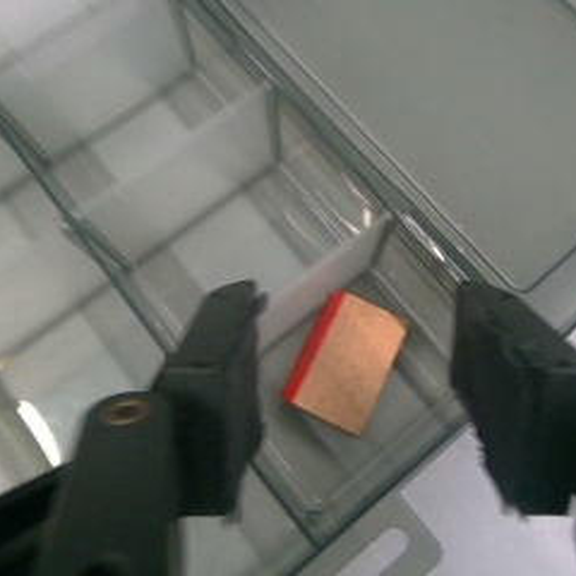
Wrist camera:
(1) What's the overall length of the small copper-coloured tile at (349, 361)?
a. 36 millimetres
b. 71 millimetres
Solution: a
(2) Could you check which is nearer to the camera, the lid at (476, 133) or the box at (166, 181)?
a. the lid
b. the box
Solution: b
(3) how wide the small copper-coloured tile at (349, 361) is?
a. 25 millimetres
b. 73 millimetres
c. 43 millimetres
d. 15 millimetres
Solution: a
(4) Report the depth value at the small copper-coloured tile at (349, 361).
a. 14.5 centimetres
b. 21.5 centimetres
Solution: a
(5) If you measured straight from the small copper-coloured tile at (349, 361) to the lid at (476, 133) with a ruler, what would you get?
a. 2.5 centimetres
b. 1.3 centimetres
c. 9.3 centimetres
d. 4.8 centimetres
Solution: c
